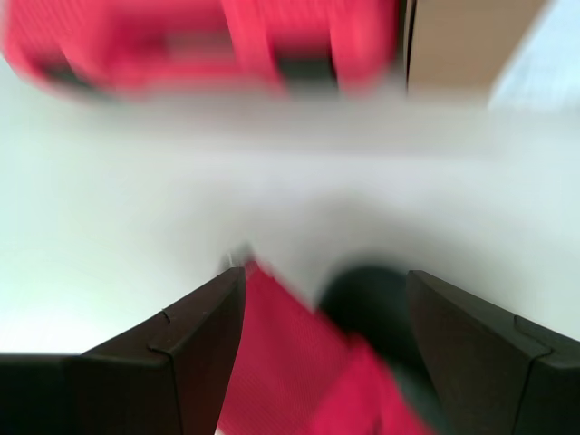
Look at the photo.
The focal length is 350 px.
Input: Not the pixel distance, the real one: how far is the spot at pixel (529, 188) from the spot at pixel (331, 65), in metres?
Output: ~0.142 m.
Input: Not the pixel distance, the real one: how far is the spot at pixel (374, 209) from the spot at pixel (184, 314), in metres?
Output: ~0.187 m.
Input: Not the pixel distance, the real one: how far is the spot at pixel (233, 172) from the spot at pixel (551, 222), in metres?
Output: ~0.215 m.
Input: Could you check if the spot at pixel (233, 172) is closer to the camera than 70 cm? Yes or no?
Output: Yes.
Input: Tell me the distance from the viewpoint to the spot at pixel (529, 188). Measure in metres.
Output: ~0.213 m.
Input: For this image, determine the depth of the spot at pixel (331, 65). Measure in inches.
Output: ~8.2 in.
